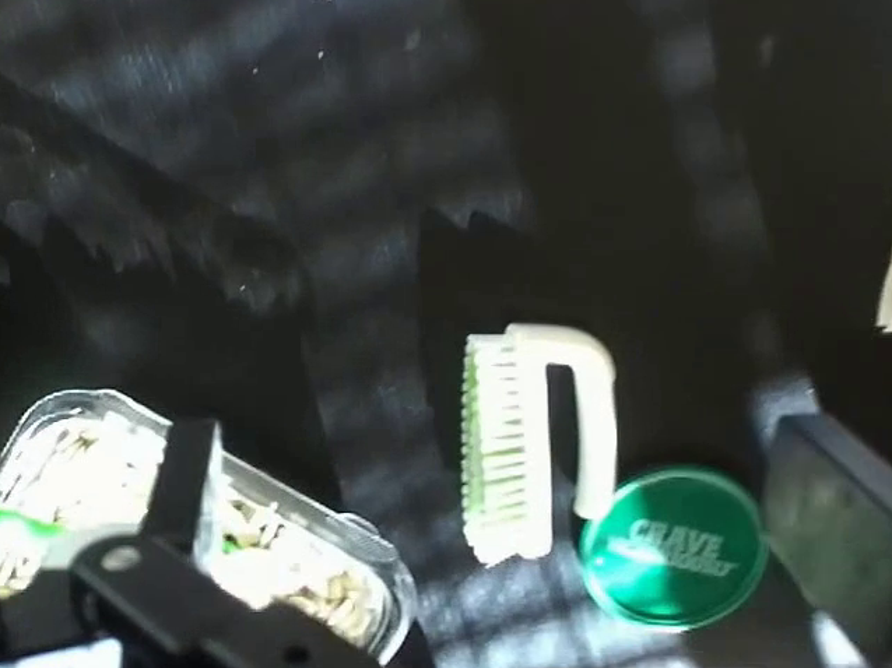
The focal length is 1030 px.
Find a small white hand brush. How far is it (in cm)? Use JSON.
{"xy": [537, 447], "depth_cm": 43.7}
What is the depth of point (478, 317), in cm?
45.8
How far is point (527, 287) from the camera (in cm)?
45.4
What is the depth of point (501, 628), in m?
0.503
